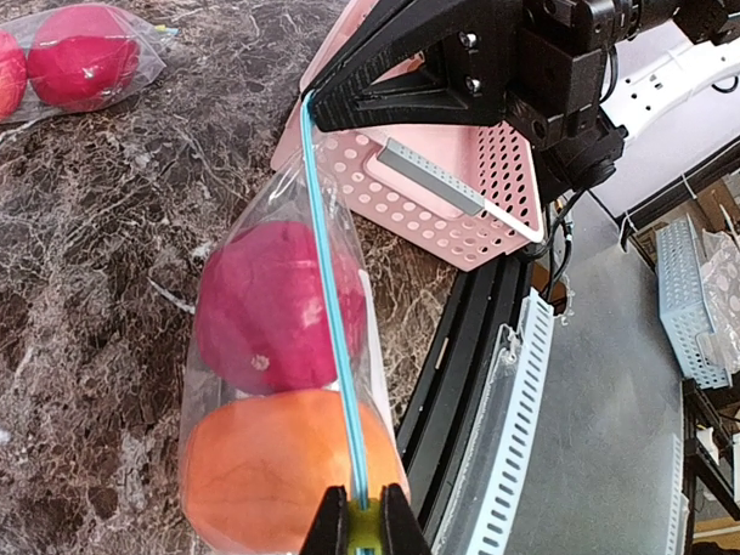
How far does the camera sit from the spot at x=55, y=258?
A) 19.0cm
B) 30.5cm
A
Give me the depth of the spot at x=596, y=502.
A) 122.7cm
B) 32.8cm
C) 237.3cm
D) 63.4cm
B
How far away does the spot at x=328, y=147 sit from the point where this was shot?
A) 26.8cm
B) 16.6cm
A
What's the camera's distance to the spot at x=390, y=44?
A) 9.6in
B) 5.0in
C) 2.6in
B
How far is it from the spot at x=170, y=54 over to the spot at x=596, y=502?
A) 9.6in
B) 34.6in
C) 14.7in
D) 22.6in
D
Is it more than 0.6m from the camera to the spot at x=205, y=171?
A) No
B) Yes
A
